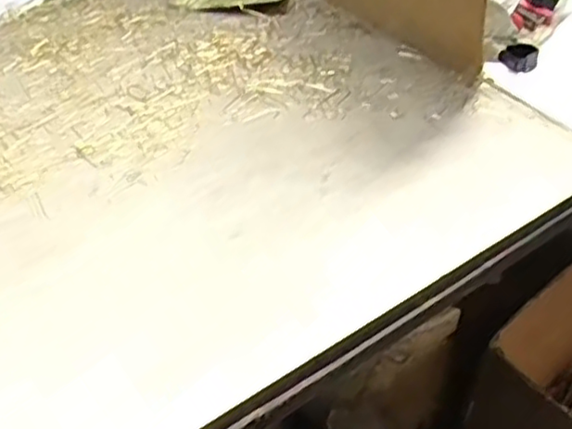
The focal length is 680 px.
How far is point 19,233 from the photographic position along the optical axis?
0.54 meters

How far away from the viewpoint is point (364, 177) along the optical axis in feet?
1.96

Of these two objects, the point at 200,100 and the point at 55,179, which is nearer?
the point at 55,179

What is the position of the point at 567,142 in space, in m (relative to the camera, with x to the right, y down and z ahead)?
(0.272, -0.070, 0.644)

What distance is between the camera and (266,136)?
24.65 inches

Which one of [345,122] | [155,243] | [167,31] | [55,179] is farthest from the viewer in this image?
[167,31]

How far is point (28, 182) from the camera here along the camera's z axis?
58.8 cm

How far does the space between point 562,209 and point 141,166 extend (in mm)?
357

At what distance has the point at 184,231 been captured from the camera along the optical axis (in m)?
0.54

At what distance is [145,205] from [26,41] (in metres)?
0.34

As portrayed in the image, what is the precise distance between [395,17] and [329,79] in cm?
11.0

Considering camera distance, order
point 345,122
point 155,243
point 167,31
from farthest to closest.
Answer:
1. point 167,31
2. point 345,122
3. point 155,243

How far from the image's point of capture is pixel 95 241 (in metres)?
0.53

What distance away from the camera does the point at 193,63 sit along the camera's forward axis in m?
0.74

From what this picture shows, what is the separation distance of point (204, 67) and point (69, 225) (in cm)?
26.6

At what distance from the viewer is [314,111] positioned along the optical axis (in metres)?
0.67

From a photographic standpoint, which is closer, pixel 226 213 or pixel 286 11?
pixel 226 213

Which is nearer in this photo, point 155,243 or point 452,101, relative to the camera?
point 155,243

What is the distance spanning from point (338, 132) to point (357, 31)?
0.658ft

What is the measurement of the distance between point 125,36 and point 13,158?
0.24 m

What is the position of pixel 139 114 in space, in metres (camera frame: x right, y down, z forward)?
(-0.140, -0.096, 0.663)

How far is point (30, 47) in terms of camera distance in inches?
30.26

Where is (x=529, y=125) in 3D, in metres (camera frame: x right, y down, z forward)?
(0.235, -0.086, 0.645)
